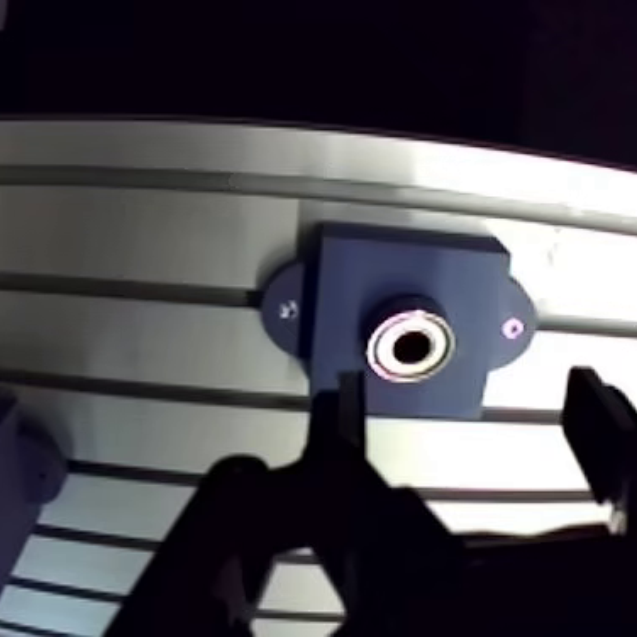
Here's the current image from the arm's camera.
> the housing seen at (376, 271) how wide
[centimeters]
about 7.9 centimeters
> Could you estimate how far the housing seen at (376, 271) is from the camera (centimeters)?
about 25.1 centimeters
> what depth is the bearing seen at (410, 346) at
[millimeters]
about 262 millimeters
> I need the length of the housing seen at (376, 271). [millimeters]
about 119 millimeters
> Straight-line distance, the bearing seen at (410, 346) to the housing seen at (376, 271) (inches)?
about 1.4 inches
